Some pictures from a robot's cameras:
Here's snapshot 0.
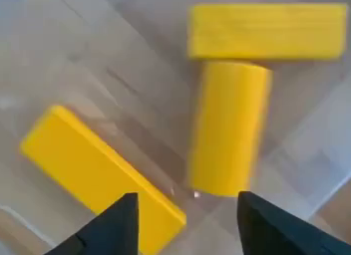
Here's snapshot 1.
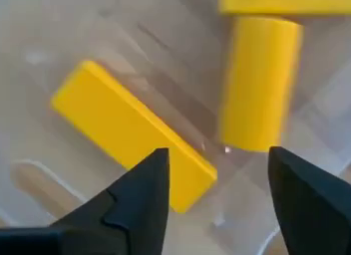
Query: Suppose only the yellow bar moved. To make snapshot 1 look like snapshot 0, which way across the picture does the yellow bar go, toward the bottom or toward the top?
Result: Toward the bottom.
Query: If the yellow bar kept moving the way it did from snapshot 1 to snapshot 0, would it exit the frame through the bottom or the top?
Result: The bottom.
